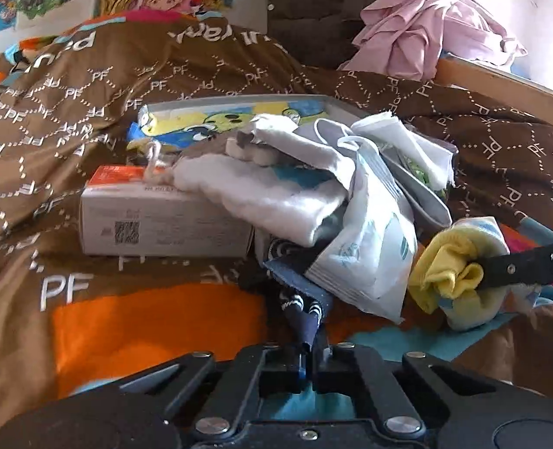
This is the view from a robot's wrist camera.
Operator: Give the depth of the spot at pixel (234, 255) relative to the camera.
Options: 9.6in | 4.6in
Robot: 9.6in
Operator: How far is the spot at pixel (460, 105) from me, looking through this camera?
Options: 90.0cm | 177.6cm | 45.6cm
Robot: 45.6cm
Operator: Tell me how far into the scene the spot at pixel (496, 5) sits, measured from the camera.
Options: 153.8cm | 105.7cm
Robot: 153.8cm
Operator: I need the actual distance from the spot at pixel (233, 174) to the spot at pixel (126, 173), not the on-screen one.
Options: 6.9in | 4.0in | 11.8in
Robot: 4.0in
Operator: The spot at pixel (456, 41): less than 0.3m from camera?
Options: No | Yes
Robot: No
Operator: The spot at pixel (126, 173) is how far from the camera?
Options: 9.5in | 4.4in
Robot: 9.5in
